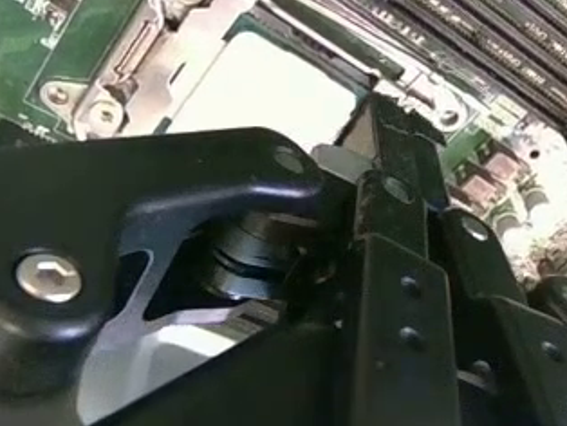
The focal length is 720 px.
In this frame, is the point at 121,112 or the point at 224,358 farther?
the point at 121,112

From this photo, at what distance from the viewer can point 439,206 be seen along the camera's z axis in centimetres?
13.1

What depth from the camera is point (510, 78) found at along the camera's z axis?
0.192 meters

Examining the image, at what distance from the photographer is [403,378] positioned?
7.5 cm

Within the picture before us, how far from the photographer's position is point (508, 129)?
0.680 ft

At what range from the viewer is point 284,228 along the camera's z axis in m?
0.108

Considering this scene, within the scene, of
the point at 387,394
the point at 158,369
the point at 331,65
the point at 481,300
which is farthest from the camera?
the point at 158,369

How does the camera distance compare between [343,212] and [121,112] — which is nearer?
[343,212]

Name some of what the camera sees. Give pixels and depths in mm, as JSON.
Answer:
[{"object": "cpu", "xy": [262, 83], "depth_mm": 188}]

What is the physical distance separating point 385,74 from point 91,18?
7.8 cm

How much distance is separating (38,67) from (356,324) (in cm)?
14.2

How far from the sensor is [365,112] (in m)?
0.149

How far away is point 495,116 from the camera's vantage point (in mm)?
205

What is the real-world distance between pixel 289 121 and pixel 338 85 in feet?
0.056

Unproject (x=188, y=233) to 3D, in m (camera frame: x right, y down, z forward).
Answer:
(-0.013, 0.003, 0.105)

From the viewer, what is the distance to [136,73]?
187mm

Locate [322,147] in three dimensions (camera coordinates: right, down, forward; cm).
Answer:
(0.7, -1.2, 13.1)

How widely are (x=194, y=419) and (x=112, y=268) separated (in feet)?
0.062
